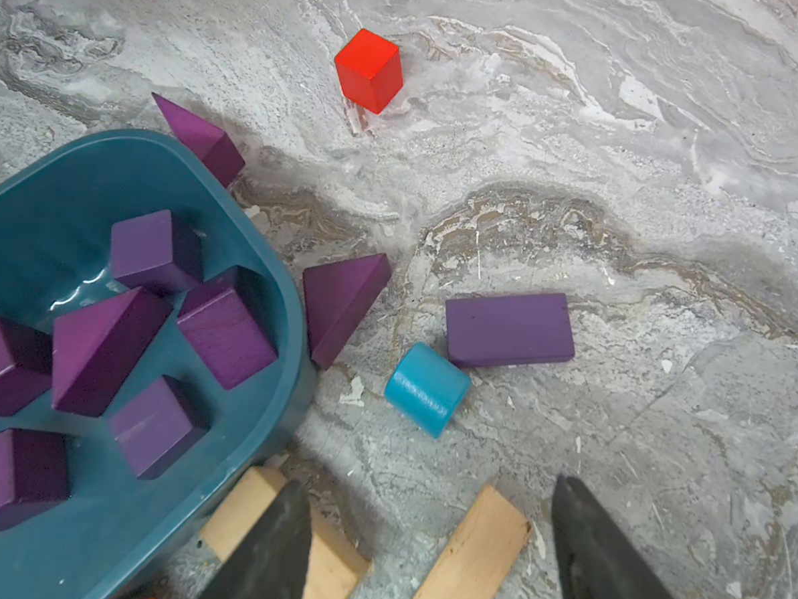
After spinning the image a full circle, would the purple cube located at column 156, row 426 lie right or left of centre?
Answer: left
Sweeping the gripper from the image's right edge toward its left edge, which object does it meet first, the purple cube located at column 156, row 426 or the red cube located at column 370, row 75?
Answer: the red cube
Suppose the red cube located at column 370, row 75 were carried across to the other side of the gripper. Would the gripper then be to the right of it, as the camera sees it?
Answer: no
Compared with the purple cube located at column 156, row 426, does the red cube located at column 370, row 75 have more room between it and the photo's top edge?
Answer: no
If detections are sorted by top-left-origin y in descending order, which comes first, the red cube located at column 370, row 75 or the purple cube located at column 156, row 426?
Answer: the purple cube
